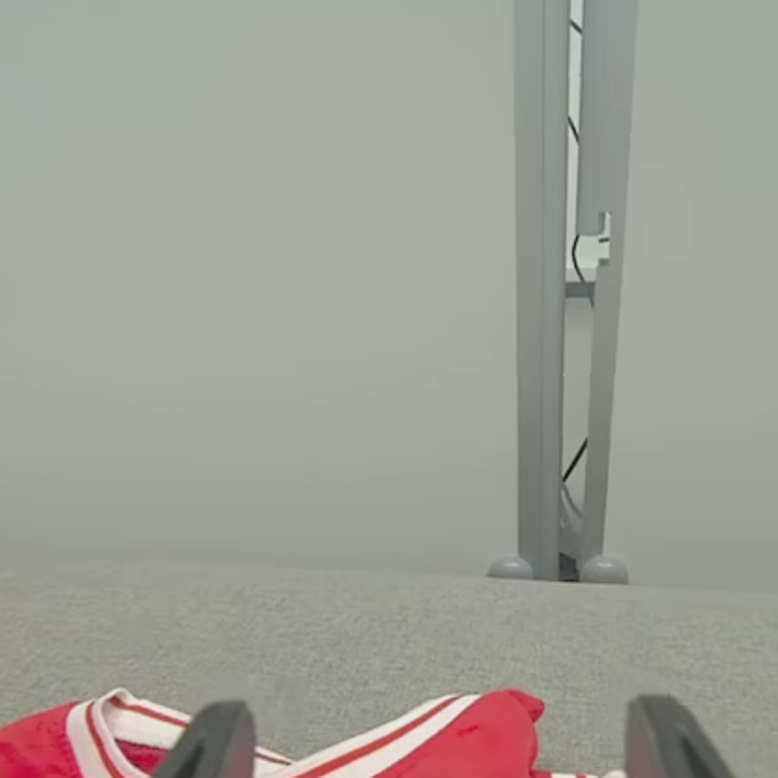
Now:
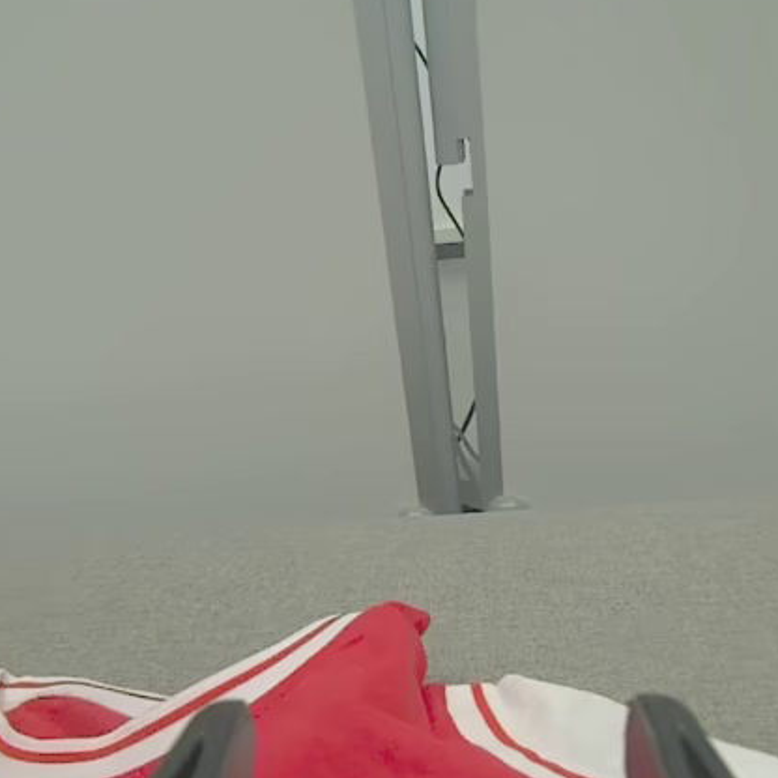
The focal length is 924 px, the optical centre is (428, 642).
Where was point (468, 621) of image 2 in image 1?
[574, 704]
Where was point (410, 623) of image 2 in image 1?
[525, 712]
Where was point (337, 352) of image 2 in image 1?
[455, 402]
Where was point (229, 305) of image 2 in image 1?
[356, 348]
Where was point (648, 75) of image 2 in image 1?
out of view
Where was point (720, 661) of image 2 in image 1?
out of view
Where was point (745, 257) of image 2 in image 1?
out of view
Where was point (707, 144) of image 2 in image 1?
out of view
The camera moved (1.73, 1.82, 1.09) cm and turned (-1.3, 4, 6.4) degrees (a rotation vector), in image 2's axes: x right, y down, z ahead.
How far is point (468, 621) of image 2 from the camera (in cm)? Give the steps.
Match in image 1: (574, 704)
Lens distortion: small
Corrected for the turn = (574, 704) rotated by (1.3, -4, -6.4) degrees = (513, 670)
Shift in y = 670 - 621 = 49 px
Pixels from centre = 670 - 642 = 28 px
Depth = (focal length * move down - pixels from centre * move ahead) / shift = (924 * 1.82 - 28 * 1.09) / 49 = (1681.68 - 30.52) / 49 = 1651.16 / 49 = 33.7 cm
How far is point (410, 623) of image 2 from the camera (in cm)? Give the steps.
Match in image 1: (525, 712)
Lens distortion: small
Corrected for the turn = (525, 712) rotated by (1.3, -4, -6.4) degrees = (466, 683)
Shift in y = 683 - 623 = 60 px
Pixels from centre = 683 - 642 = 41 px
Depth = (focal length * move down - pixels from centre * move ahead) / shift = (924 * 1.82 - 41 * 1.09) / 60 = (1681.68 - 44.69) / 60 = 1636.99 / 60 = 27.3 cm
